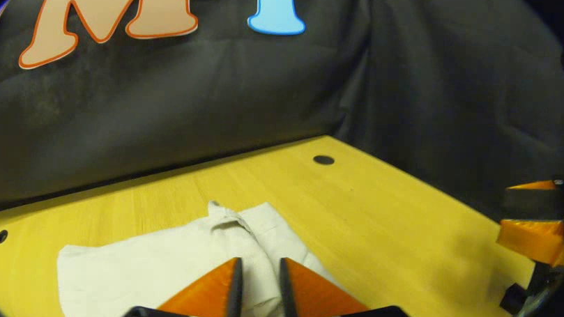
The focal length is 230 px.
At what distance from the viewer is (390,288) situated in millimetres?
224

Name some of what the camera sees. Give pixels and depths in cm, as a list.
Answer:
- table (376, 219): 36.2 cm

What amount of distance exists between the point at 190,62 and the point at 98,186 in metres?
0.373

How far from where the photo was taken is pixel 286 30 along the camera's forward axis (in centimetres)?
43.4

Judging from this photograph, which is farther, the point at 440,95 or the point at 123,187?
the point at 440,95

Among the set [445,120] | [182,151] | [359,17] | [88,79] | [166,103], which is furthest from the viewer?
[445,120]

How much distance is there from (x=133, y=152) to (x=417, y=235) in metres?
0.552

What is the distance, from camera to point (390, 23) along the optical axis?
0.648m

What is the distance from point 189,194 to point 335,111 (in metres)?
0.491

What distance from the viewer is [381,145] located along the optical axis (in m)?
0.814

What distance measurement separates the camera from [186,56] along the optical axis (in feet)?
1.107

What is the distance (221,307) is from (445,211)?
1.603 feet

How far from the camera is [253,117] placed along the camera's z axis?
1.579ft

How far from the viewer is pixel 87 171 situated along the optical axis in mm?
314

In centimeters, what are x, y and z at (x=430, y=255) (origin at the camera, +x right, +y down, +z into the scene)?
(24.6, 17.2, 27.1)

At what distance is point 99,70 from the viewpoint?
0.798 ft

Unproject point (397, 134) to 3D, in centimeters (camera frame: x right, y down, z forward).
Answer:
(46.4, -11.4, 80.6)

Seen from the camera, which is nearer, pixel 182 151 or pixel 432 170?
pixel 182 151
